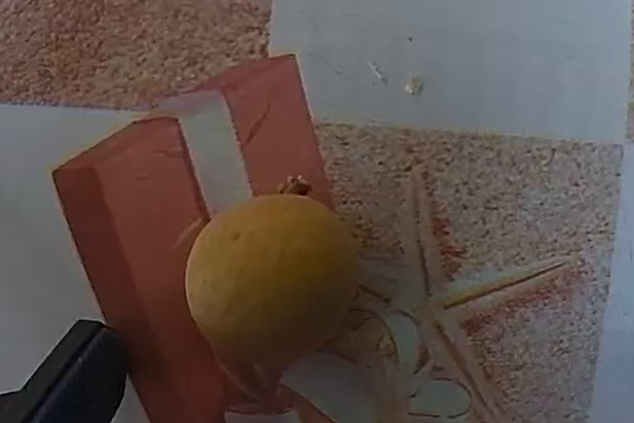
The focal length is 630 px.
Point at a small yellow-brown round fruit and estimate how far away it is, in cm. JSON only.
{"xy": [275, 261], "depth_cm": 10.2}
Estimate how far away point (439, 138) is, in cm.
12.4
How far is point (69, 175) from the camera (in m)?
0.124
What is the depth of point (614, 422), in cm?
12.7
